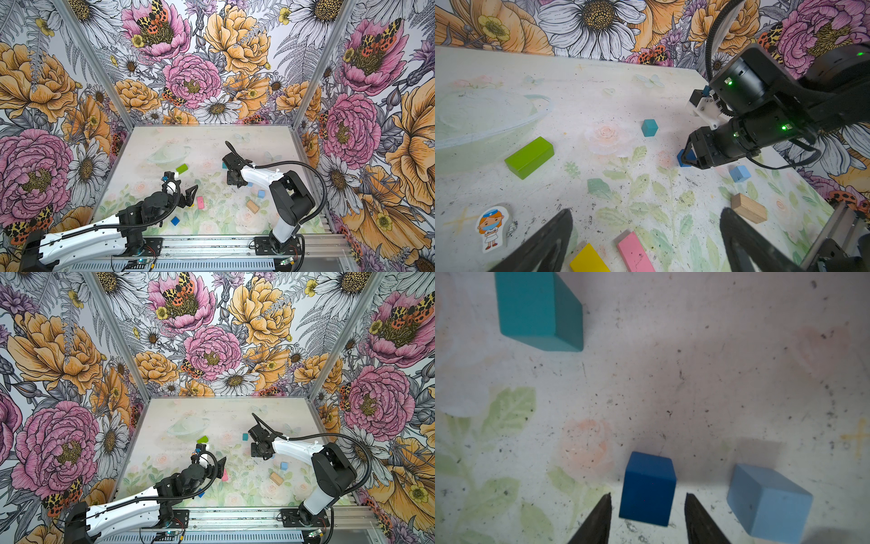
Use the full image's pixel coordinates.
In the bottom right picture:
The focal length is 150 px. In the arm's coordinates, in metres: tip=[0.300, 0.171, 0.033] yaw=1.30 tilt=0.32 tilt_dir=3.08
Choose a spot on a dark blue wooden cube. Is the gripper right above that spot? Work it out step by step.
Dark blue wooden cube: pixel (649, 474)
Where the gripper would land: (646, 502)
Gap right in the picture ~ 0.001 m
Gap up in the picture ~ 0.018 m
Picture right, in the arm's axes = (cos(yaw), sin(yaw)) = (cos(1.30), sin(1.30)) = (0.267, 0.964)
Picture up, in the arm's axes = (-sin(yaw), cos(yaw)) = (-0.964, 0.267)
Move = gap right * picture right + gap up * picture up = 0.001 * (0.267, 0.964) + 0.018 * (-0.964, 0.267) = (-0.017, 0.006) m
Goal = tip + move = (0.300, 0.171) + (-0.017, 0.006) = (0.283, 0.177) m
Length of the move = sqrt((-0.017)**2 + 0.006**2) = 0.018 m
Lined up (within 0.02 m)? 0.018 < 0.02, so yes
